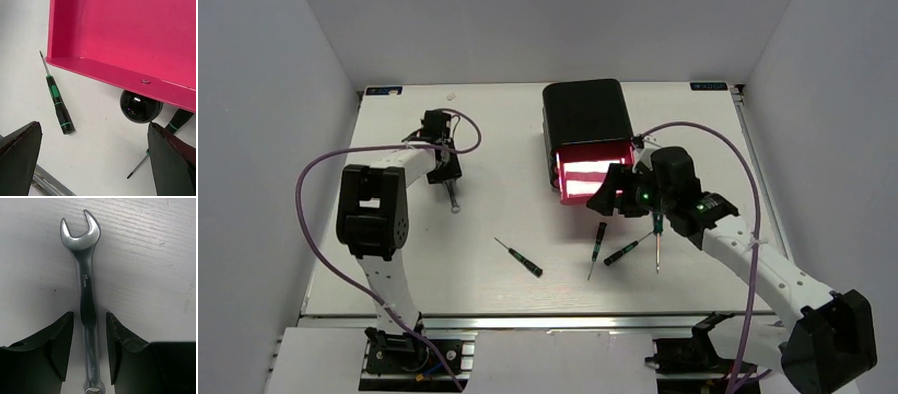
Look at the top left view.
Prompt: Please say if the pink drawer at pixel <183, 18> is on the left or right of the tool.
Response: Right.

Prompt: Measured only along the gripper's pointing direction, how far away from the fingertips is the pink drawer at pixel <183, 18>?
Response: Approx. 2.5 in.

